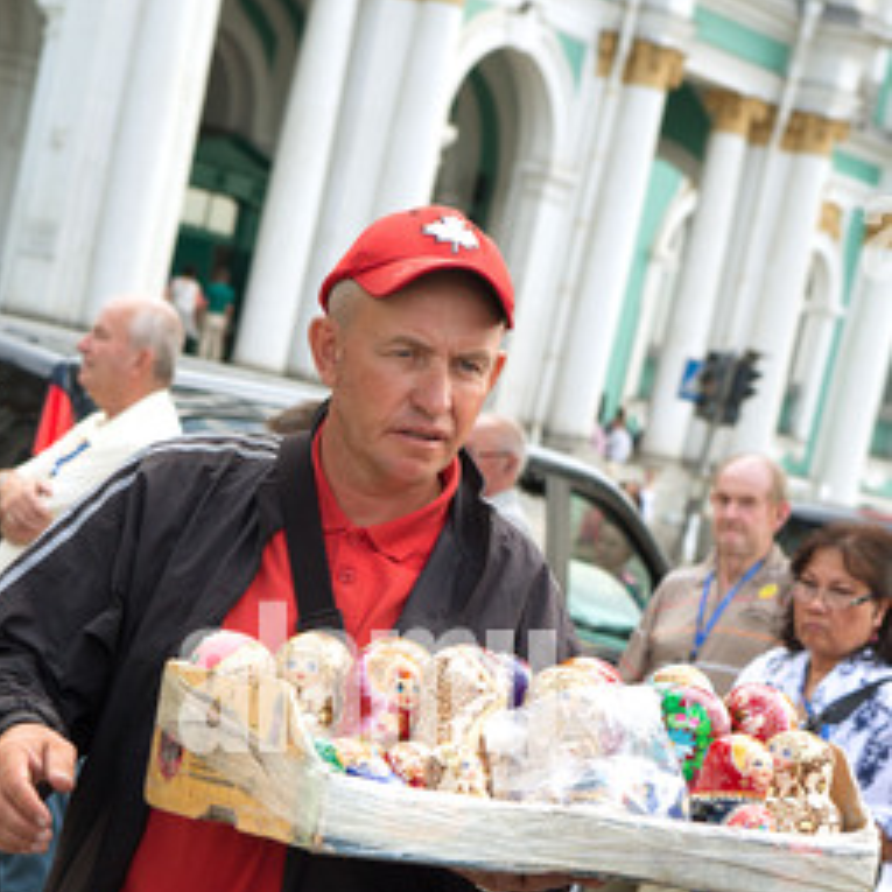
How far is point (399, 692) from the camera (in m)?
3.36
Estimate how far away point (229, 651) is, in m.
3.28
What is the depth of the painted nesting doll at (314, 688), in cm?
331.8
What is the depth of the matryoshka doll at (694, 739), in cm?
367.4
